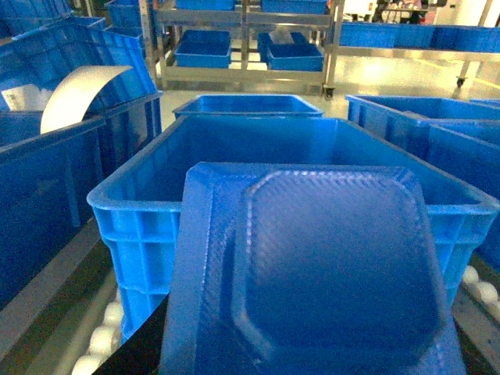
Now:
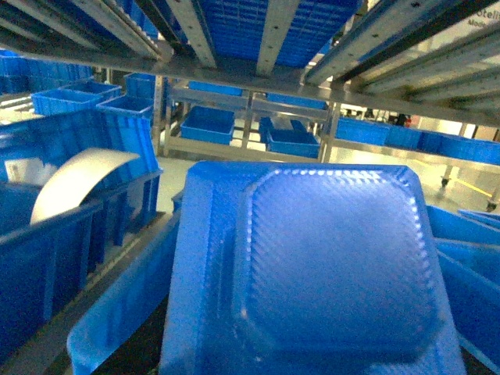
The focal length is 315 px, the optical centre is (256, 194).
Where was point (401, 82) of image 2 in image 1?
out of view
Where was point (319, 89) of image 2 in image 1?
out of view
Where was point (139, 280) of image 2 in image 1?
[146, 164]
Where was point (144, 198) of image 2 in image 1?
[147, 121]
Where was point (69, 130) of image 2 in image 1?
[56, 49]
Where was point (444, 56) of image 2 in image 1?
out of view
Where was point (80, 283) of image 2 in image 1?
hidden
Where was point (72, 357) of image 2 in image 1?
[92, 206]
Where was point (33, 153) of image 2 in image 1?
[26, 79]
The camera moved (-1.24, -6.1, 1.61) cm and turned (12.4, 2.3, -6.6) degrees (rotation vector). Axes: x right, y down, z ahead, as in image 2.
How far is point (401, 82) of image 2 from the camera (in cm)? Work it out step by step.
In image 1: out of view, so can't triangulate
Estimated depth ≈ 71.5 cm
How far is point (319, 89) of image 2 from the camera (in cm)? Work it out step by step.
In image 1: out of view, so can't triangulate
Estimated depth ≈ 90.4 cm
